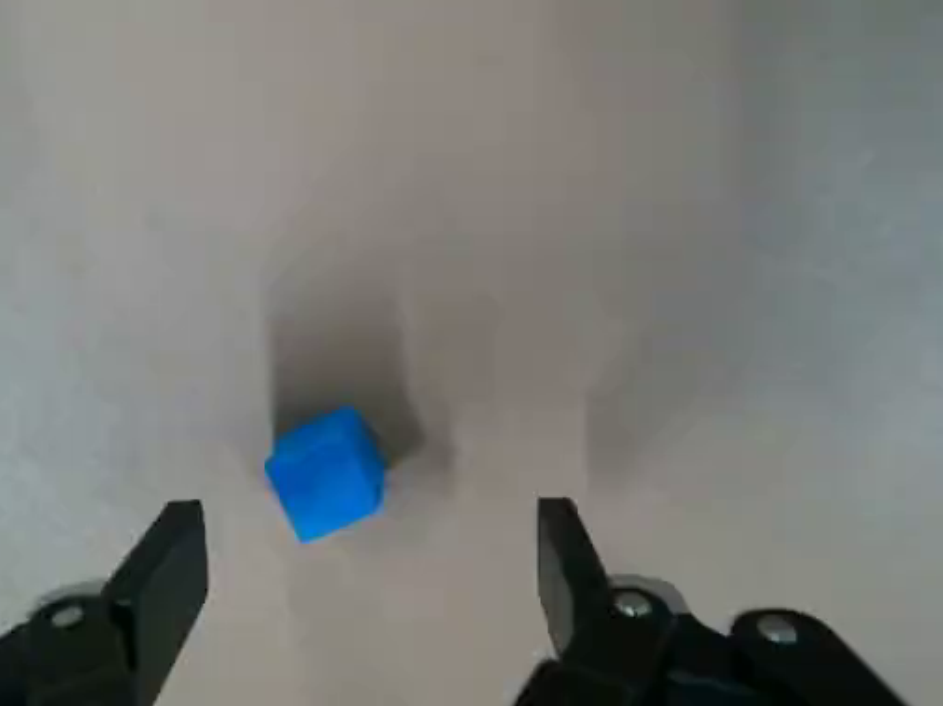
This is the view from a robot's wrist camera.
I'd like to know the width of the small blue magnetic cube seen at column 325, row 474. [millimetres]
approx. 25 millimetres
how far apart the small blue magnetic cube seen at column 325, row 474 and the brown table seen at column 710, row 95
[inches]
approx. 4.7 inches
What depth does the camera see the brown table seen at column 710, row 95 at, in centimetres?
approx. 16.1 centimetres
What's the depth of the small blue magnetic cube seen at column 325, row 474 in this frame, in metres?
approx. 0.156 metres
